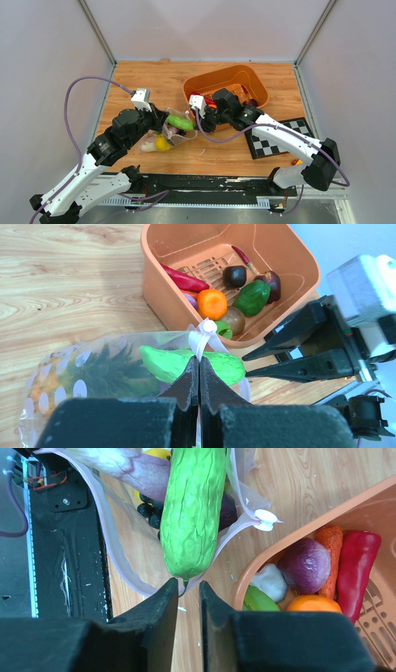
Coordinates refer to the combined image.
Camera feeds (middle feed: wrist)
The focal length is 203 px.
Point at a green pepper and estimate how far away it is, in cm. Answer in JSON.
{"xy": [252, 298], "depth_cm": 47.8}
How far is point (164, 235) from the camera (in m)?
0.390
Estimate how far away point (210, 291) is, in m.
0.434
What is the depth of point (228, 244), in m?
0.592
